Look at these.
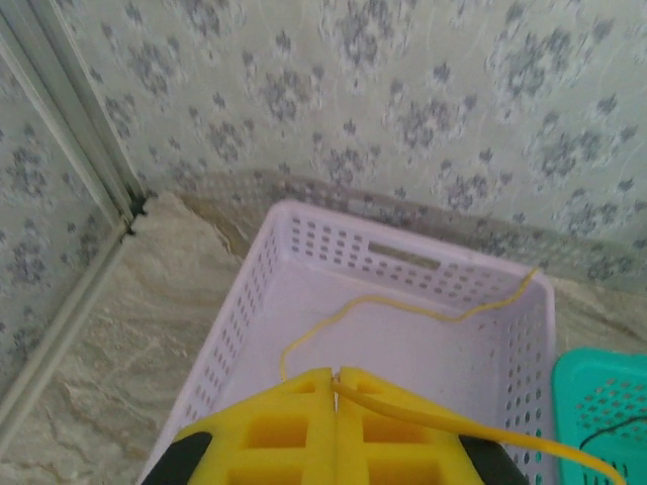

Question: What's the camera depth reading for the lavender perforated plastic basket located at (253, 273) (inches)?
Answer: About 13.3 inches

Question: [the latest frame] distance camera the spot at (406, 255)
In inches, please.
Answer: About 14.8 inches

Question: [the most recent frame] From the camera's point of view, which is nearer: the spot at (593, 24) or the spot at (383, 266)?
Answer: The spot at (593, 24)

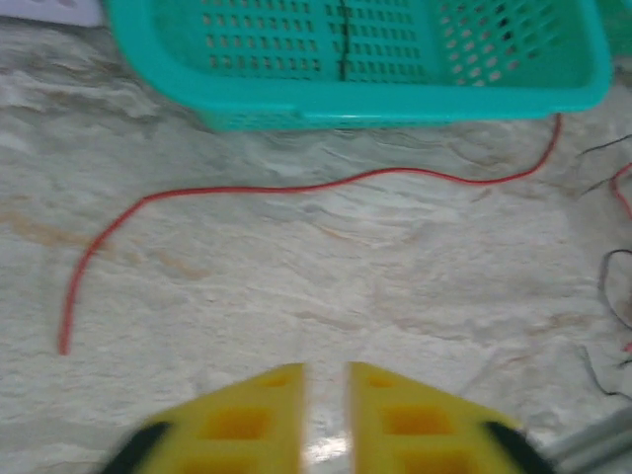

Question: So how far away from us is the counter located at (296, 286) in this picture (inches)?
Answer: About 9.7 inches

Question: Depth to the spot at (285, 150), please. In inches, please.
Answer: About 10.2 inches

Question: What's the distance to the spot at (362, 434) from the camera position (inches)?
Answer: About 2.5 inches

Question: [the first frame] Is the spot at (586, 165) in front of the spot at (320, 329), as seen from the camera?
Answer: Yes

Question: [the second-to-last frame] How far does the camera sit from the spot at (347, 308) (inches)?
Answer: About 15.4 inches

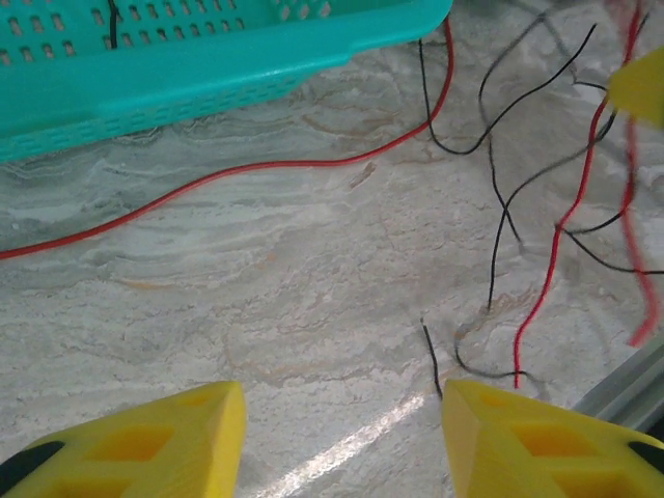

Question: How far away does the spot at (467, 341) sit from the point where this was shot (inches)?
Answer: About 10.0 inches

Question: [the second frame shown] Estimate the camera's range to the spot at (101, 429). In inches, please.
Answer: About 7.8 inches

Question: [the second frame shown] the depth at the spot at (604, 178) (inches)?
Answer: About 14.5 inches

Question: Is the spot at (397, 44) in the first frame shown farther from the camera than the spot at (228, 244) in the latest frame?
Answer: Yes

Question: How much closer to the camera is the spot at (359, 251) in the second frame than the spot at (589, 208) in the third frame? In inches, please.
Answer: 2.0 inches

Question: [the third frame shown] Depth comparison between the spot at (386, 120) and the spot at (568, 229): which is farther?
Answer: The spot at (568, 229)

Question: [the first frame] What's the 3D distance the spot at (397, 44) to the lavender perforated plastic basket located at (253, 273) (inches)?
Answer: About 8.2 inches

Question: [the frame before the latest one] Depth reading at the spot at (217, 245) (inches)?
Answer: About 9.2 inches

